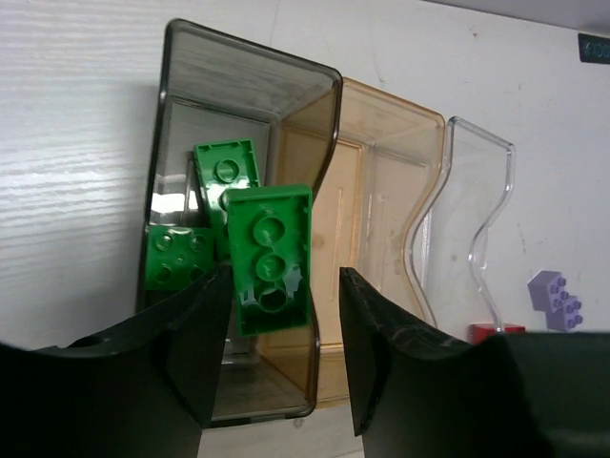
Input: Camera distance of the tilted green lego seen at x=272, y=252?
Output: I'd estimate 16.5 centimetres.
Input: Camera distance of the purple brick seen at x=559, y=297?
Output: I'd estimate 38.2 centimetres.
Input: Camera distance of the spot at pixel x=217, y=74?
Output: I'd estimate 18.0 centimetres.
Input: Camera distance of the spot at pixel x=469, y=250?
Output: I'd estimate 33.9 centimetres.
Input: Camera distance of the spot at pixel x=482, y=93?
Output: I'd estimate 34.8 centimetres.
Input: Camera distance of the spot at pixel x=192, y=55?
Output: I'd estimate 16.2 centimetres.
Input: Tell me: the spot at pixel x=422, y=279 or the spot at pixel x=324, y=165, which is nearer the camera?
Output: Pretty sure it's the spot at pixel x=324, y=165.
Input: Estimate depth: the spot at pixel x=129, y=237.
Output: Depth: 19.4 centimetres.
